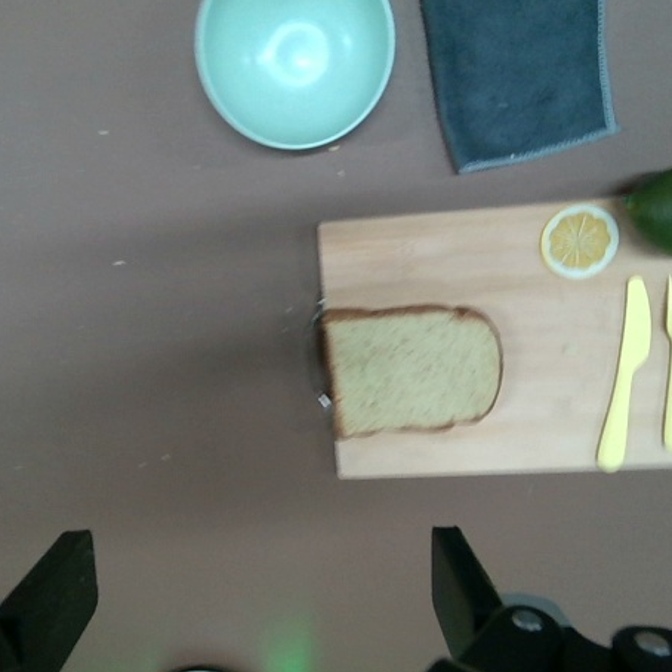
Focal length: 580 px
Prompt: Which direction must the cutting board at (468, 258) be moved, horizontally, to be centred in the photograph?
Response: left

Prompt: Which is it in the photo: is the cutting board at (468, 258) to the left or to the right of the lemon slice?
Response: left

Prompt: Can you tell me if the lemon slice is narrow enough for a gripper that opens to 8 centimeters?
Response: Yes.

